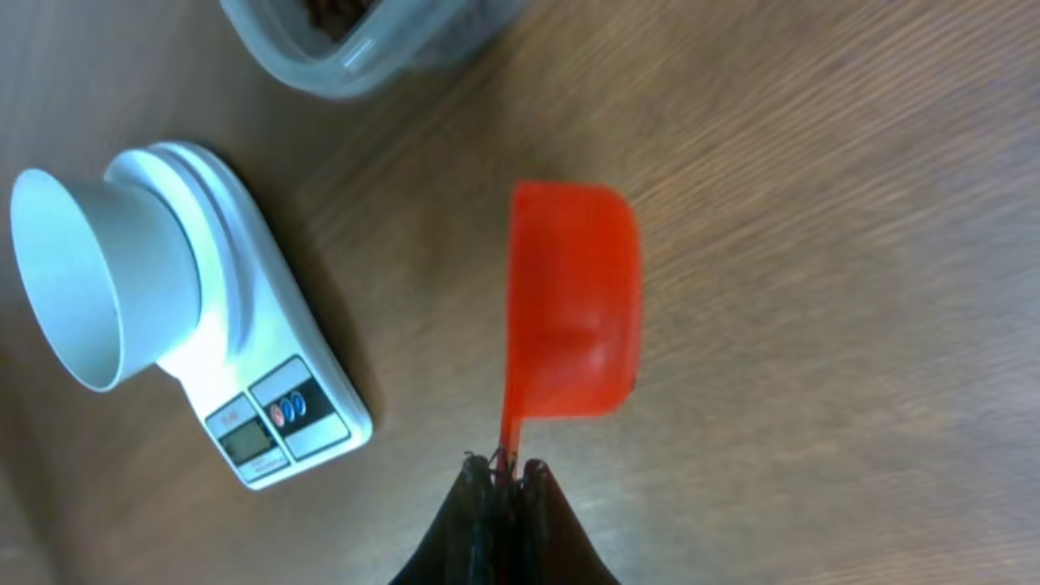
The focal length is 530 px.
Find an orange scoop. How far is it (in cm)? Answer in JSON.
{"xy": [576, 275], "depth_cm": 10.4}
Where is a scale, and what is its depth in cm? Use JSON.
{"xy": [254, 366], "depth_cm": 31.5}
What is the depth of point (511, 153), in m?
0.217
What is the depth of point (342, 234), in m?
0.281
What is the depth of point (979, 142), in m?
0.141
